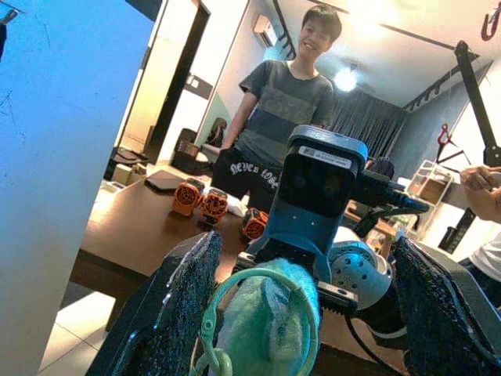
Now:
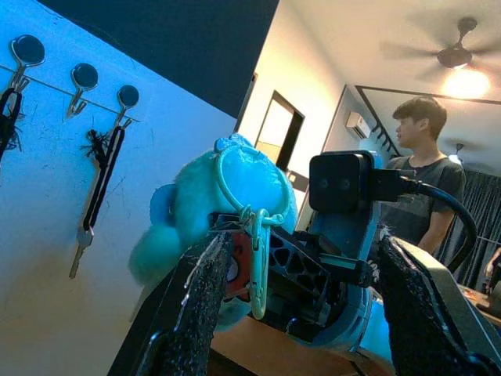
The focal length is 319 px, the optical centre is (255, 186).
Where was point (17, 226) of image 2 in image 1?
out of view
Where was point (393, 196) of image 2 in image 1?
moved
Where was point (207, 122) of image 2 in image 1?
[118, 23]
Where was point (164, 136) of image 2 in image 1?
[64, 38]
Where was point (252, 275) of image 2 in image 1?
moved
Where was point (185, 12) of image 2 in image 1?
out of view
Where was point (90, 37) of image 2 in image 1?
out of view
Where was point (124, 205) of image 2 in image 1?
[15, 127]
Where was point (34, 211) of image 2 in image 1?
out of view
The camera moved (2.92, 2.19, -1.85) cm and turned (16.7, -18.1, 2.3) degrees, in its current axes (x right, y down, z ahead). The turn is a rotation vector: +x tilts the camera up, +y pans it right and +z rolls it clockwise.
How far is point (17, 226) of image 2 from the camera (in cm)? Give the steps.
In image 1: out of view, so can't triangulate
Estimated depth ~ 25.1 cm
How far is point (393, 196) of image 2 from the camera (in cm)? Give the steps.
In image 1: it moved, so can't triangulate
Estimated depth ~ 19.9 cm
